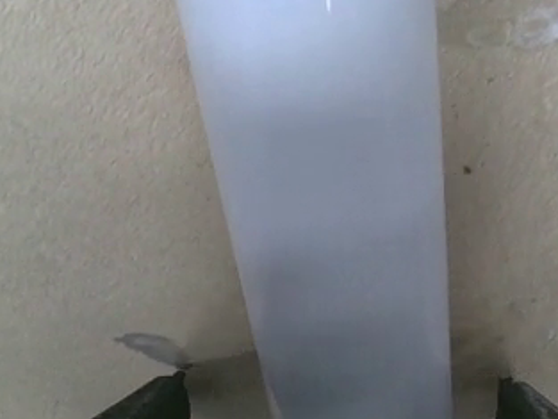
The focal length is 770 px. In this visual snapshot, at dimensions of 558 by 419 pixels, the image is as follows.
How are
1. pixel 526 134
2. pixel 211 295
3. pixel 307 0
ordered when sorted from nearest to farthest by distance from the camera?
pixel 307 0, pixel 526 134, pixel 211 295

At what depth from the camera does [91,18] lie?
127 millimetres

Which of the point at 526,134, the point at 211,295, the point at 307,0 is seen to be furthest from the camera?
the point at 211,295

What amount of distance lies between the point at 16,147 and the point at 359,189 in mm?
63

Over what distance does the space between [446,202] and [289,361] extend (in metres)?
0.04

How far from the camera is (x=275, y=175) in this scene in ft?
0.36

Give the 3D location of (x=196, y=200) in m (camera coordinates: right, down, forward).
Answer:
(-0.014, -0.001, 0.138)

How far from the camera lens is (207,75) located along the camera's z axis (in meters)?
0.11

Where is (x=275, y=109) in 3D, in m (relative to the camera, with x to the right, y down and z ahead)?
(0.000, -0.013, 0.104)

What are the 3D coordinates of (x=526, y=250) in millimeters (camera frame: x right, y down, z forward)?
(44, 7, 132)

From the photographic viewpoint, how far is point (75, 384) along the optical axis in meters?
0.16

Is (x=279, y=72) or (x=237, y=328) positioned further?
(x=237, y=328)

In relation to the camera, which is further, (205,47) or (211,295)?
(211,295)

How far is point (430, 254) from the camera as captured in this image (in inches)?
4.75

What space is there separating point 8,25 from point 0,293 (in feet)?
0.17

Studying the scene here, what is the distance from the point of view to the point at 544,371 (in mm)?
142

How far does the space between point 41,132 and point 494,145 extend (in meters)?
0.08

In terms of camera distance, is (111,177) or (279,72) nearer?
(279,72)

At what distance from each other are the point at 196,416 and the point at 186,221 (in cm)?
4.4

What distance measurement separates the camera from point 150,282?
14.6cm

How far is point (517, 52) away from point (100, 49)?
0.218ft

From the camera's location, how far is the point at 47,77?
0.434 ft

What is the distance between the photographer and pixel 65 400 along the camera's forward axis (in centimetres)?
16.0
